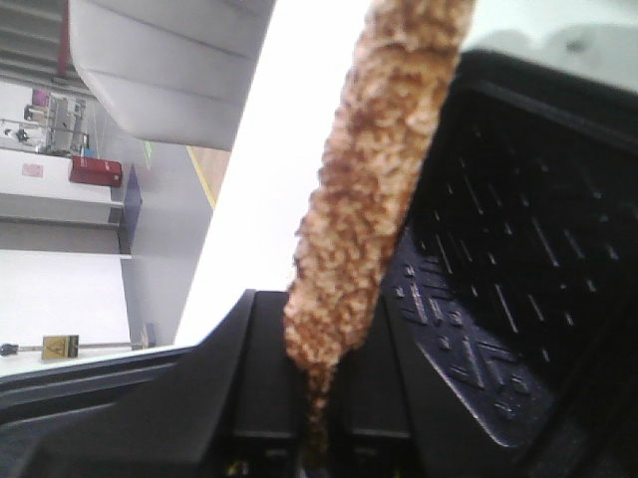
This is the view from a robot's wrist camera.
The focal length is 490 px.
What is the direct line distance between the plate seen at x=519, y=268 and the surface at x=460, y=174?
1.8 in
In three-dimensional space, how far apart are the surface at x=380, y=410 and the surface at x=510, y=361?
4.1 in
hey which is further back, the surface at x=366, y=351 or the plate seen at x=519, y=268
the plate seen at x=519, y=268
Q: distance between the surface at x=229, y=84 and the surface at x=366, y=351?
47.0 in
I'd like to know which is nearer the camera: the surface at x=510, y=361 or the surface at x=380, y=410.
the surface at x=380, y=410
